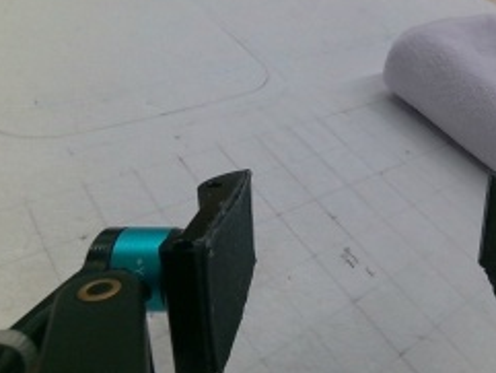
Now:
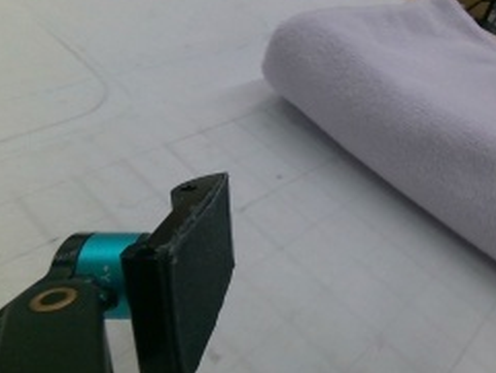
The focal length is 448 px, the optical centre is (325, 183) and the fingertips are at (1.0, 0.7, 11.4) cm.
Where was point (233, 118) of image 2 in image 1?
[367, 103]
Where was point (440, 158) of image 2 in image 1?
out of view
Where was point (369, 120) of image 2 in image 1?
[472, 124]
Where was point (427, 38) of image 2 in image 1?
out of view
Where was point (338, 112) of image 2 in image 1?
[446, 116]
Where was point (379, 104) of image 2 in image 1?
[481, 109]
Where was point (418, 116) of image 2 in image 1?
out of view
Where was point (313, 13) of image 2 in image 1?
[423, 27]
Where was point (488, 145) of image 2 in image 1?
out of view
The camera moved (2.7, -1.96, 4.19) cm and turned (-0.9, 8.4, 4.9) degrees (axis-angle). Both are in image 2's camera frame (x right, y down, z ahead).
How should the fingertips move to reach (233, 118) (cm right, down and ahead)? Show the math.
In image 1: (367, 103)
Lens distortion: small
With the camera's turn undone = (367, 103) rotated by (0.9, -8.4, -4.9) degrees = (294, 95)
Disparity in x = 294 - 233 = 61 px
Pixels from centre = 294 - 325 = -31 px
Depth = (focal length * move right - pixels from centre * move ahead) / disparity = (448 * 2.7 - (-31) * 4.19) / 61 = (1209.6 - (-129.89)) / 61 = 1339.49 / 61 = 22.0 cm
Right of the camera = (x - centre x) * depth / focal length = (233 - 325) * 22.0 / 448 = -4.5 cm
Down from the camera = (y - centre y) * depth / focal length = (118 - 183) * 22.0 / 448 = -3.2 cm
Offset = (right, down, depth) - fingertips = (-4.5, -3.2, 22.0) - (1.0, 0.7, 11.4) = (-5.5, -3.9, 10.6) cm
Between the fingers? no
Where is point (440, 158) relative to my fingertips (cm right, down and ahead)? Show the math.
In image 1: out of view, so can't triangulate
Estimated depth ≈ 18.4 cm
Right of the camera = (x - centre x) * depth / focal length = (440 - 325) * 18.4 / 448 = 4.7 cm
Down from the camera = (y - centre y) * depth / focal length = (158 - 183) * 18.4 / 448 = -1.0 cm
Offset = (right, down, depth) - fingertips = (4.7, -1.0, 18.4) - (1.0, 0.7, 11.4) = (3.7, -1.7, 7.0) cm
Between the fingers? no
